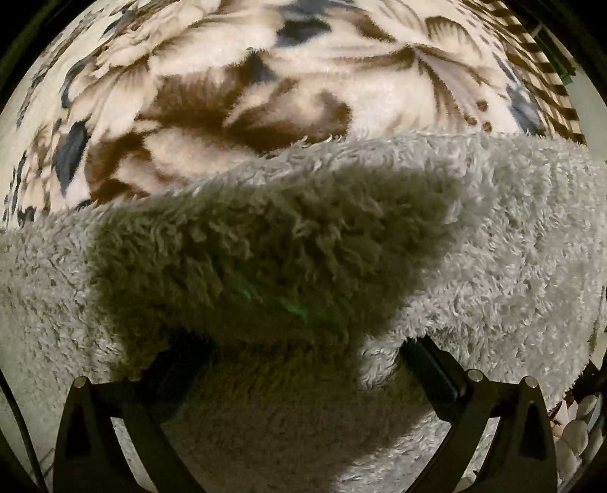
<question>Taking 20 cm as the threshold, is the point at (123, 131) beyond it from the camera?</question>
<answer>Nope.</answer>
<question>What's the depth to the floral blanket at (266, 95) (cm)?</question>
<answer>7.0 cm.</answer>
